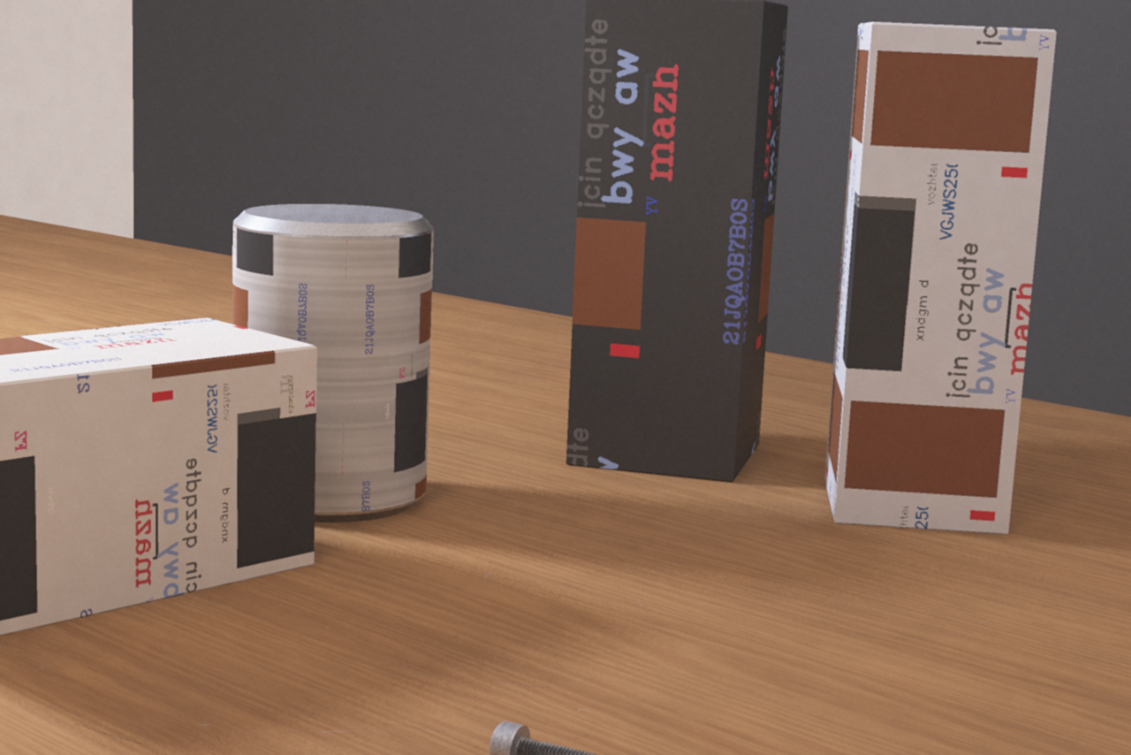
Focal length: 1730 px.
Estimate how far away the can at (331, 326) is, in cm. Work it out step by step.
Physical size ≈ 11.9 cm
Opposite edges: (329, 522), (333, 204)
Size in the image = √((333 - 329)² + (522 - 204)²) = 318 px
Depth = focal length × physical size / size in the image = 1730 × 11.9 / 318 = 64.7 cm
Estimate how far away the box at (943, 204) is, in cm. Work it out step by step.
Physical size ≈ 18.8 cm
Opposite edges: (920, 529), (957, 25)
Size in the image = √((957 - 920)² + (529 - 25)²) = 505 px
Depth = focal length × physical size / size in the image = 1730 × 18.8 / 505 = 64.4 cm
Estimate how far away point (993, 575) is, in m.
0.61
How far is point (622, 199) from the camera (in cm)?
70.8
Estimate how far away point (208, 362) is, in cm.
54.1
